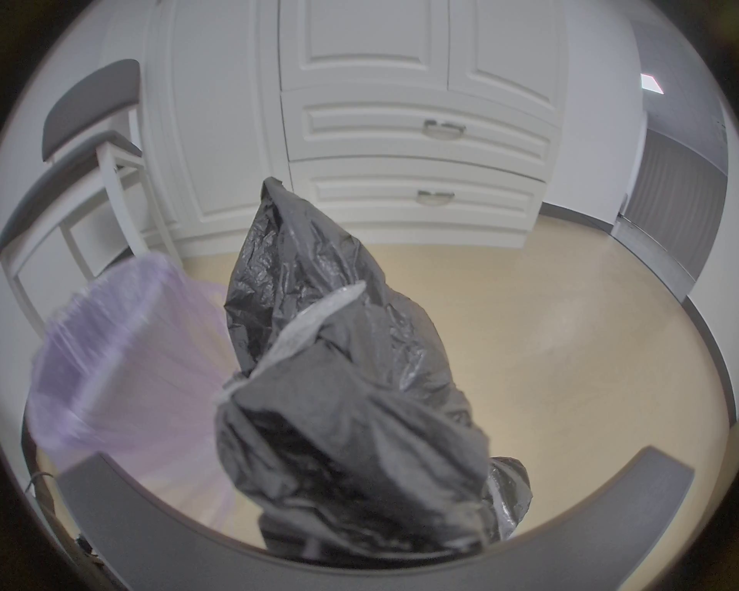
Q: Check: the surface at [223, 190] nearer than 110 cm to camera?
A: yes
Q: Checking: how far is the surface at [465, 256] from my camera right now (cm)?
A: approx. 58.2 cm
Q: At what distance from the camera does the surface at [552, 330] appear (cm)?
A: approx. 35.9 cm
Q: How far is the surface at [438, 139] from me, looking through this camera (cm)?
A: approx. 40.8 cm
